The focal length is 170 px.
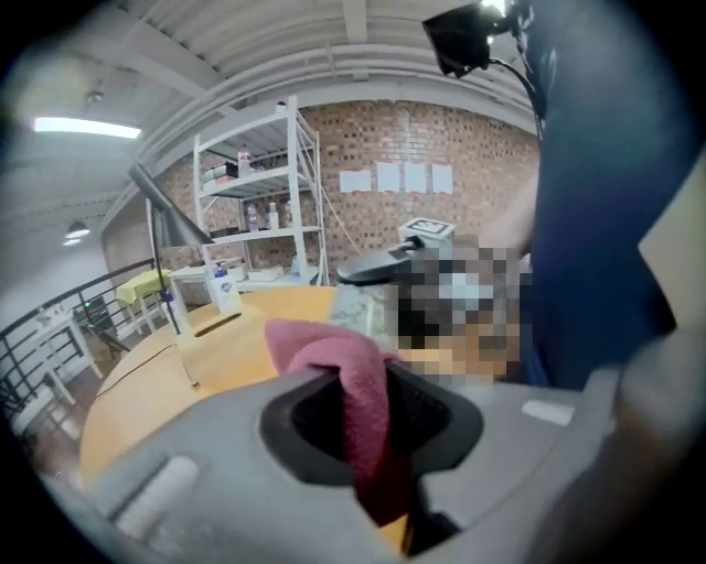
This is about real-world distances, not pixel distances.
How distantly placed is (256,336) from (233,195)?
1.54m

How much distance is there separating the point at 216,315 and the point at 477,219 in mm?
2129

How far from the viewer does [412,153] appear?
1.29m

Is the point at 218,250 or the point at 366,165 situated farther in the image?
the point at 218,250

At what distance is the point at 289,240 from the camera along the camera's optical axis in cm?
163.0

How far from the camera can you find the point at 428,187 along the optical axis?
1385 mm

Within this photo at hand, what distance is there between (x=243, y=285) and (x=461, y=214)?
6.882ft

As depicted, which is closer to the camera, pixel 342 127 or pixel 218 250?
pixel 342 127

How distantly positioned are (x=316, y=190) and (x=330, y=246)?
55.4 cm

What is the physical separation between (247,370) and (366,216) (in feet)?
4.89

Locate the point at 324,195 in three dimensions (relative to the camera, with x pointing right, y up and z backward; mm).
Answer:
(-325, 802, -1445)

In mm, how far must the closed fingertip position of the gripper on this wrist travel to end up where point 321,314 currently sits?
441

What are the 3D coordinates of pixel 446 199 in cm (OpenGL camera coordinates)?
(84.1, 78.3, -141.0)

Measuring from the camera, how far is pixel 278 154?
130.4 centimetres

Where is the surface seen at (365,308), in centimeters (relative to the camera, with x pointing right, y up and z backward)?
(0.5, -2.4, -13.8)

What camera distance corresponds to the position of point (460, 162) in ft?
4.18

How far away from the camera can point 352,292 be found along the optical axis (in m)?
0.15

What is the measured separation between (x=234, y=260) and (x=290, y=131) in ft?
4.49

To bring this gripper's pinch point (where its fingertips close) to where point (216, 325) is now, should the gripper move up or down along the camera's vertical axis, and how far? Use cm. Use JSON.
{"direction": "down", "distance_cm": 5.6}

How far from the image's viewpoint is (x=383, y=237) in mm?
1568

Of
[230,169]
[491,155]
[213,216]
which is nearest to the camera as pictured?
[230,169]

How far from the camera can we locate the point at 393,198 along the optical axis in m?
1.44

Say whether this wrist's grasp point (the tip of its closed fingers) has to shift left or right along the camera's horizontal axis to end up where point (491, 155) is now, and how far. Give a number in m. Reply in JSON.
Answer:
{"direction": "right", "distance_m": 1.375}

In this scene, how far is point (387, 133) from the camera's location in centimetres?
123.4

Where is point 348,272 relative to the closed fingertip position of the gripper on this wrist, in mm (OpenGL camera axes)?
(-18, 61, -43)

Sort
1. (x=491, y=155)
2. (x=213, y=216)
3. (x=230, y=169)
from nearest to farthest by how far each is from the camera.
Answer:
1. (x=230, y=169)
2. (x=491, y=155)
3. (x=213, y=216)
